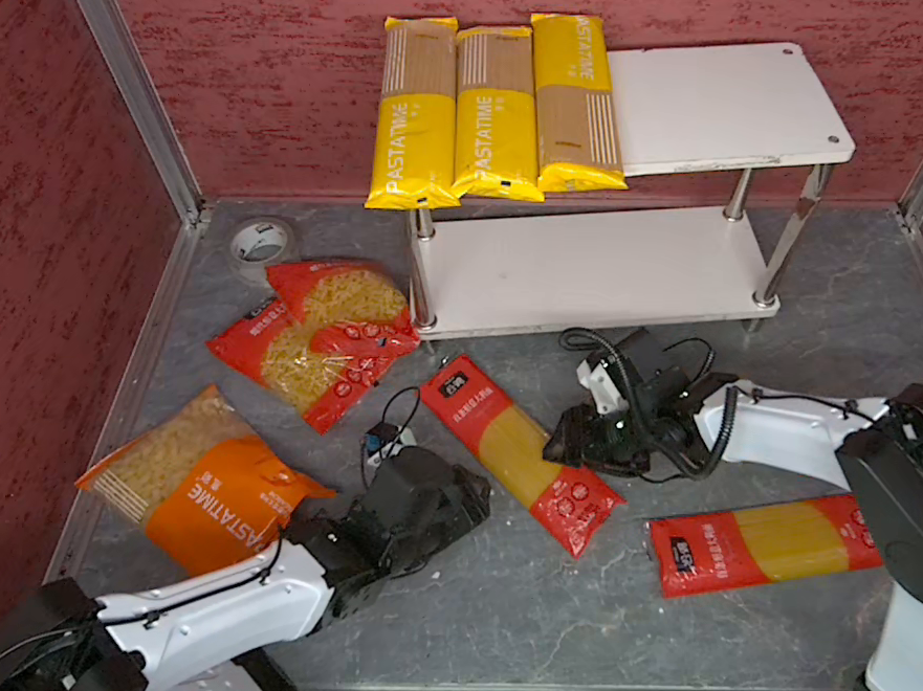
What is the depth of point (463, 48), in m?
0.88
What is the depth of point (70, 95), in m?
0.95
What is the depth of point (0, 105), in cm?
82.0
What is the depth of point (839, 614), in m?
0.84
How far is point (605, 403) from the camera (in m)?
0.86
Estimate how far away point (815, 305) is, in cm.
110.9
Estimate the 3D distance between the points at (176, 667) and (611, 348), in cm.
45.6
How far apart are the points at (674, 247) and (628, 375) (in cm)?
38.8
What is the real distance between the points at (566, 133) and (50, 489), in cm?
74.5
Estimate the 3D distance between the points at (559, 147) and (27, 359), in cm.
64.8
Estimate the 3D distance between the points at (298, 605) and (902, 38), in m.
1.01
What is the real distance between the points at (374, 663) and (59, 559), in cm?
42.4
